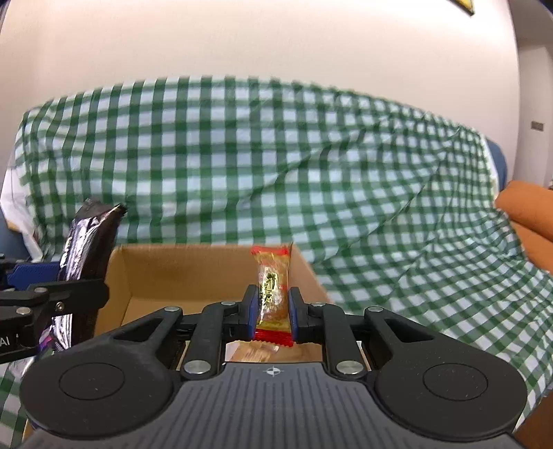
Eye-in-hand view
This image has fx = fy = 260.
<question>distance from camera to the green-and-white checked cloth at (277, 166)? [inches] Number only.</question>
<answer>24.5</answer>
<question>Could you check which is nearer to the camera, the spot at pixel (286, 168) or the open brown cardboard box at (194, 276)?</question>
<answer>open brown cardboard box at (194, 276)</answer>
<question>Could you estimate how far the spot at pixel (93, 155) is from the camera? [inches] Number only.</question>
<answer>19.5</answer>
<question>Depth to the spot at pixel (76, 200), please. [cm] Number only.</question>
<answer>49.6</answer>
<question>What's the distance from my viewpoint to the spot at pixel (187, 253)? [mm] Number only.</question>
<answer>370</answer>
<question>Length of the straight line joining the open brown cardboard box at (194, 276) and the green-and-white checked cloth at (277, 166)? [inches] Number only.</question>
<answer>14.0</answer>
